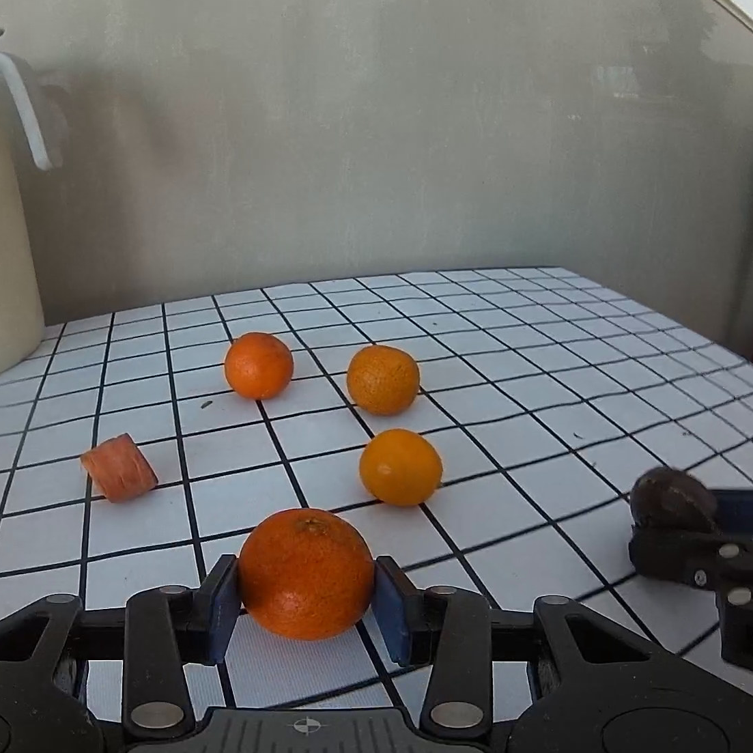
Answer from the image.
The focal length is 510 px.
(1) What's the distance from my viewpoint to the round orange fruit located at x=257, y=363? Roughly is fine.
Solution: Approx. 28 cm
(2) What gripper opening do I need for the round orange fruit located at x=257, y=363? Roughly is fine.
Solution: Approx. 4 cm
